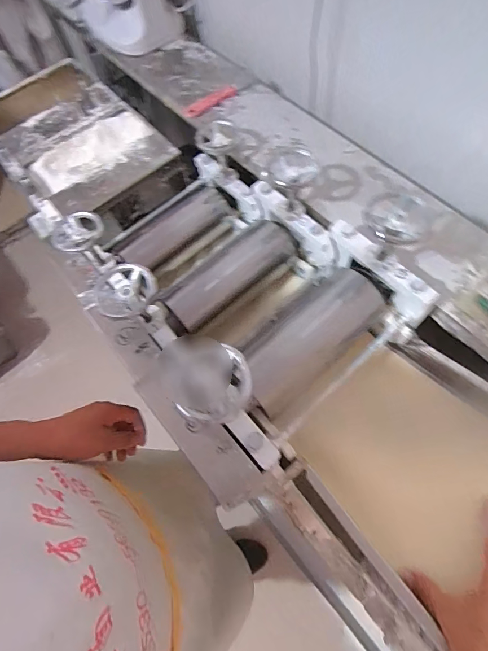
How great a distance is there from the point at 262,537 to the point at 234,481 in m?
1.15

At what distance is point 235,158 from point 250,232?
0.516 feet

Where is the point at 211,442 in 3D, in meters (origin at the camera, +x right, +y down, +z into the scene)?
(-0.035, 0.126, 0.424)

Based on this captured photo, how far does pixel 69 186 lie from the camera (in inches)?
30.58

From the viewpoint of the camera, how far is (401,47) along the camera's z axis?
2.004ft

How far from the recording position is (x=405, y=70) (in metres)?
0.64

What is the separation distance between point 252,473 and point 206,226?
19.74 inches

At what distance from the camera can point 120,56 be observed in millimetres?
808

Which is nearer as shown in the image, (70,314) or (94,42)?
(94,42)

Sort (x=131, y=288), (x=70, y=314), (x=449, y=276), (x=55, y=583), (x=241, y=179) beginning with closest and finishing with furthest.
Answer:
(x=55, y=583) < (x=131, y=288) < (x=449, y=276) < (x=241, y=179) < (x=70, y=314)

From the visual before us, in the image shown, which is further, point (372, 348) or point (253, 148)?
point (253, 148)

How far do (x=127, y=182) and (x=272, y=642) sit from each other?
1.50 meters

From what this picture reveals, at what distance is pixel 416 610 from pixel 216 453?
249mm

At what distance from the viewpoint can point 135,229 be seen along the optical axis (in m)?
0.74

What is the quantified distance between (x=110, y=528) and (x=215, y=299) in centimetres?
32.8

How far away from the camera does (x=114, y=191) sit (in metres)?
0.75

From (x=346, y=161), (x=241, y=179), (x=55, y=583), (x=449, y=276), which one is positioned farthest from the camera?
(x=241, y=179)

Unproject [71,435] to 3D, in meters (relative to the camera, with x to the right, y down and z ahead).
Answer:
(-0.223, 0.140, 0.504)

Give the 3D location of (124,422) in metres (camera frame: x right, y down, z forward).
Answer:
(-0.174, 0.139, 0.567)

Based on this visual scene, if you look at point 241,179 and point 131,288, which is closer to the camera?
point 131,288

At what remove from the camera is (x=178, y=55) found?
79.8 centimetres

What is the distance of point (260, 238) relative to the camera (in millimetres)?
632

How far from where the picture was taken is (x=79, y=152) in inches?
33.42
